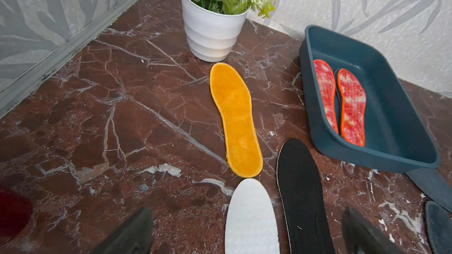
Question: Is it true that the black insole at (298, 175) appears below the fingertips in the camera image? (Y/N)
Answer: N.

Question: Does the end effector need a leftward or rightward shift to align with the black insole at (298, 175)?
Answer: right

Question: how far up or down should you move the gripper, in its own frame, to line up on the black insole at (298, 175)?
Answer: 5.7 inches down.

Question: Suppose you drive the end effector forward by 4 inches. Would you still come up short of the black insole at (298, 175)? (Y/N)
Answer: Y.

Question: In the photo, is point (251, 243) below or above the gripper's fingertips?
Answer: Below.

